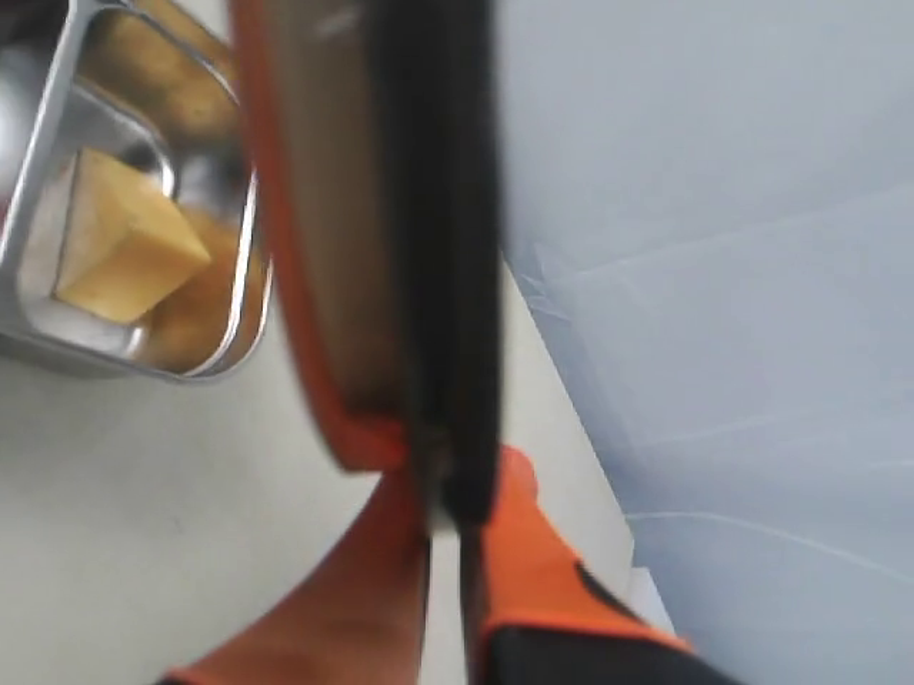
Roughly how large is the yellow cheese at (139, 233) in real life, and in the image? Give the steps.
True span ≈ 6.6 cm
Edge pixels: (123, 323), (149, 179)
Span in the image = √((149 - 123)² + (323 - 179)²) = 146 px
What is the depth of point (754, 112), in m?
0.56
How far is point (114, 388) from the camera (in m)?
0.28
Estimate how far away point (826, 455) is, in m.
0.70
